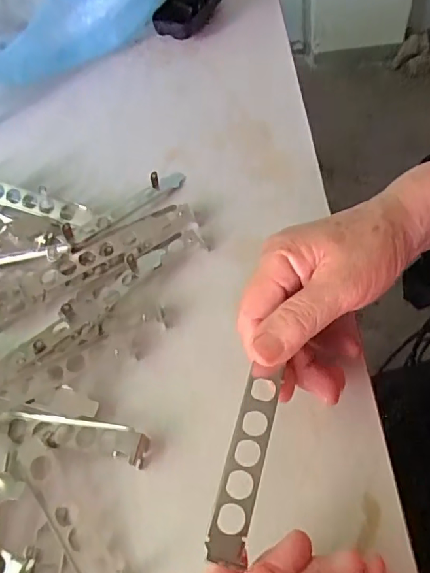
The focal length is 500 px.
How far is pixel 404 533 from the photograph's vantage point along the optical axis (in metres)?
0.26

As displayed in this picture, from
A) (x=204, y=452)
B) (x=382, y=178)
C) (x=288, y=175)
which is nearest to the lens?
(x=204, y=452)

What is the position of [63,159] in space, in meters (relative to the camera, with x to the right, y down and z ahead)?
(-0.140, -0.118, 0.481)

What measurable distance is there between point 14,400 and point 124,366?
2.74 inches

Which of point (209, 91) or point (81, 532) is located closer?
point (81, 532)

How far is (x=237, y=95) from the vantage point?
0.46m

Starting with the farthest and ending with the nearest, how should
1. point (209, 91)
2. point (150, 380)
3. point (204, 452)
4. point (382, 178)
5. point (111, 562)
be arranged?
1. point (382, 178)
2. point (209, 91)
3. point (150, 380)
4. point (204, 452)
5. point (111, 562)

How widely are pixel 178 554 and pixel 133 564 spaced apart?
0.95 inches

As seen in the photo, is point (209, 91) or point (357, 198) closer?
point (209, 91)

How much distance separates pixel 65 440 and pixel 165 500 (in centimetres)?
7.4

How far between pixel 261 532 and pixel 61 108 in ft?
1.46

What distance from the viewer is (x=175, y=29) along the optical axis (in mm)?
557

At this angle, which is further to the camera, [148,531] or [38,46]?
[38,46]

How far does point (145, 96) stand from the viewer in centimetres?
53.4

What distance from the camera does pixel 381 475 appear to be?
0.28 metres

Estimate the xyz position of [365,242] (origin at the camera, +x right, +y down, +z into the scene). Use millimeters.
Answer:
(85, -25, 279)

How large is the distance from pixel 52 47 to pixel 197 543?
1.606 ft

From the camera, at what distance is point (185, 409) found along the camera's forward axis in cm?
32.4

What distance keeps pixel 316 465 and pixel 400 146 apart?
5.000 feet

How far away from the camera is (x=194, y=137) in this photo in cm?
46.2

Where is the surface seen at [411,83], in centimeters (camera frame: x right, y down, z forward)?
(62.0, -64.1, 154.7)

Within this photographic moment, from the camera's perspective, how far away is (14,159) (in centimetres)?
47.5

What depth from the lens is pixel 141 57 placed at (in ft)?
1.84
